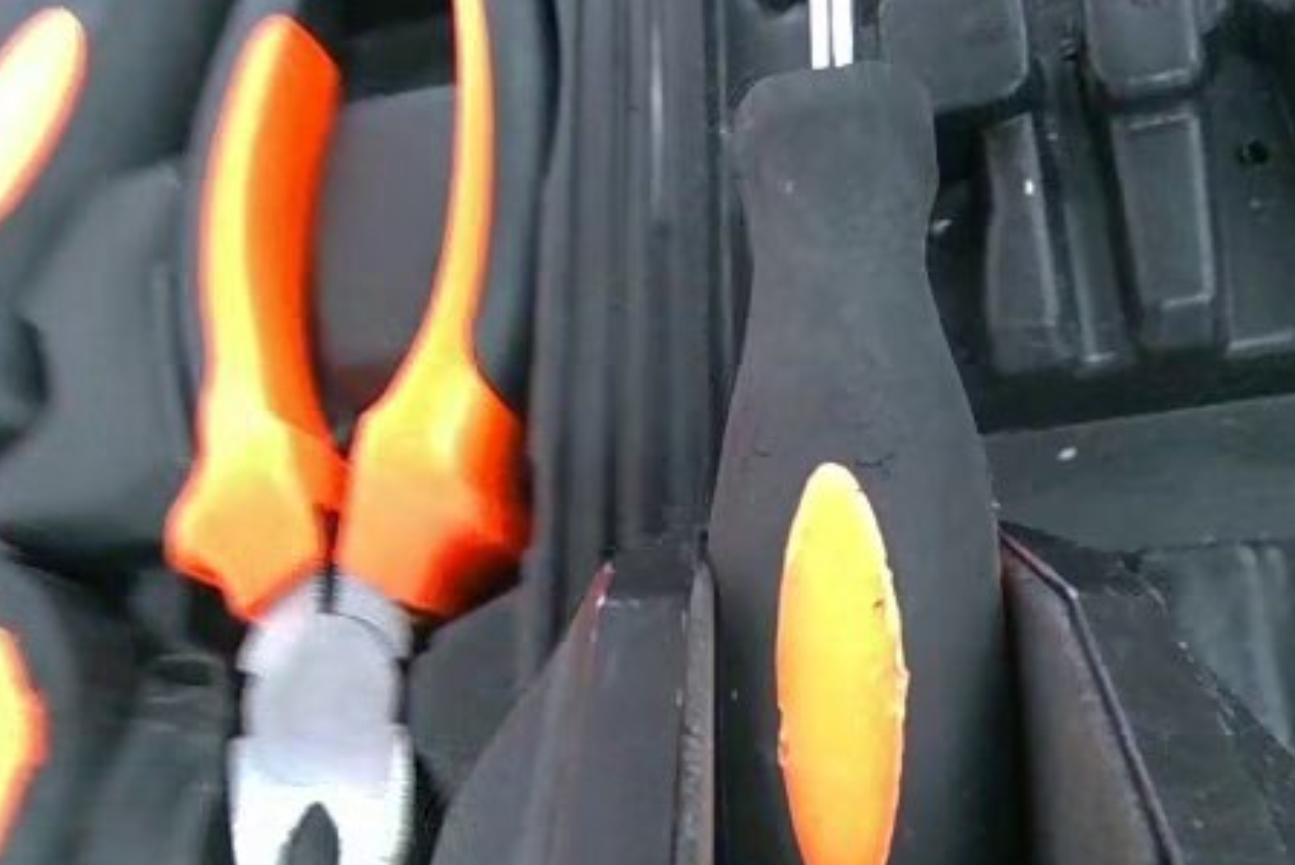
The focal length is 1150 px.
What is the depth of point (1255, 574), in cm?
11.2
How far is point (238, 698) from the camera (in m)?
0.131
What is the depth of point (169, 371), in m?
0.145
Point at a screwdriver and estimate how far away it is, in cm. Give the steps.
Position in the image: (848, 620)
Edge pixels: (719, 475), (988, 470)
Span in the image = √((988 − 719)² + (475 − 470)²) = 269 px
True span ≈ 2.0 cm
Distance from the camera = focal length × true span ÷ span in the image = 1150 × 2.0 ÷ 269 = 8.6 cm
